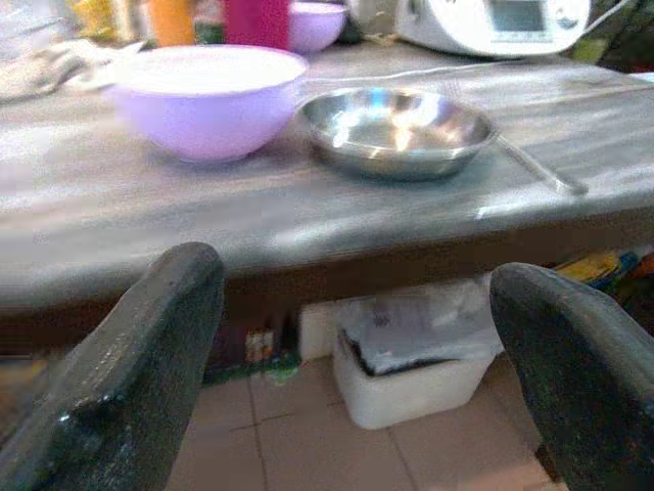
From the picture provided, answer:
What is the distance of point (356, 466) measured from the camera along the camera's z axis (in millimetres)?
850

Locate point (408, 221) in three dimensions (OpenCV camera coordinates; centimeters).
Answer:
(5.0, -1.4, 26.8)

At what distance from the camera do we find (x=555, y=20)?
66.0 centimetres

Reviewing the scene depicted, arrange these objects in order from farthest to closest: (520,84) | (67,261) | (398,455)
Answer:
1. (398,455)
2. (520,84)
3. (67,261)

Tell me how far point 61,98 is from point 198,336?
1.521 feet

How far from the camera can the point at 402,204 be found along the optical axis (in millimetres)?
284

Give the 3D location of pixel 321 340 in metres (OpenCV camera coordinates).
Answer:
(-0.023, 0.231, 0.996)

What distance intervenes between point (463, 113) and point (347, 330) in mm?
528

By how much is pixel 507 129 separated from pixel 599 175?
0.332 ft

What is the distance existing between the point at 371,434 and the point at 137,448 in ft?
3.063

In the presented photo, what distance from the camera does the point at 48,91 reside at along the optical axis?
44.5cm

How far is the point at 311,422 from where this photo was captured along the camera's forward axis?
91.6 centimetres

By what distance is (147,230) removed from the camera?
246 mm

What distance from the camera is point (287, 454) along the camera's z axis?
2.828 feet

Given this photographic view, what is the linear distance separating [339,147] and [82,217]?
0.172 m

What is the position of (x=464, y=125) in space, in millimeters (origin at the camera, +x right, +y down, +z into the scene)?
(115, -101, 357)

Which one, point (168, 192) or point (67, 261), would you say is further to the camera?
point (168, 192)

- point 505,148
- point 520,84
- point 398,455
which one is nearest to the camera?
point 505,148

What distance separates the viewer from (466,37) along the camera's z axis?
0.626 meters

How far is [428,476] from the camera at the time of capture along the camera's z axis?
2.754 ft

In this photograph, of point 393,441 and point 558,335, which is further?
point 393,441

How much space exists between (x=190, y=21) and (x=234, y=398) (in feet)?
2.520

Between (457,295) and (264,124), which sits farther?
(457,295)
